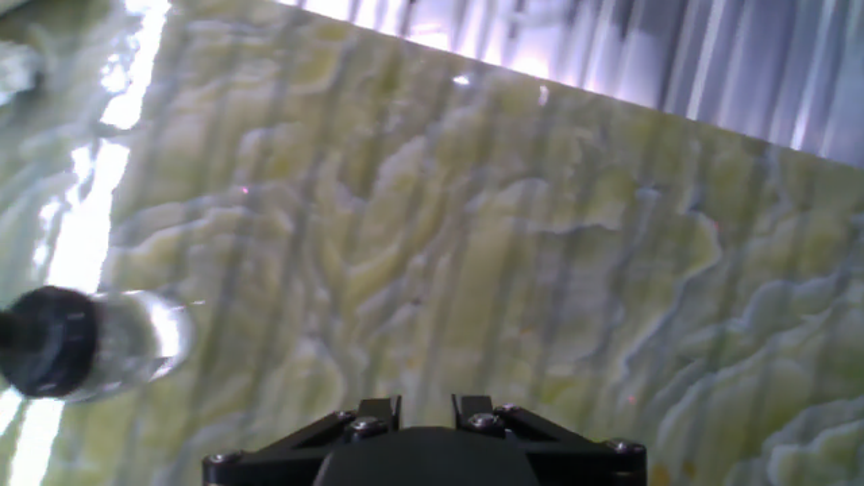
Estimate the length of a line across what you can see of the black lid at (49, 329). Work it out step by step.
Physical size ≈ 6.0 cm
Endpoints: (49, 286), (49, 396)
Apparent size = 396 - 286 = 110 px
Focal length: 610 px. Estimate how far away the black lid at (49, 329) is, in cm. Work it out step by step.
Distance = focal length · physical size / apparent size = 610 · 6.0 / 110 = 33.3 cm
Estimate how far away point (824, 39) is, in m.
0.458
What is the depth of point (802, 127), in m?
0.456
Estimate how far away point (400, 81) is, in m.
0.457
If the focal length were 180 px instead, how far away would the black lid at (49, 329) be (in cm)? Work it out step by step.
Distance = focal length · physical size / apparent size = 180 · 6.0 / 110 = 9.8 cm
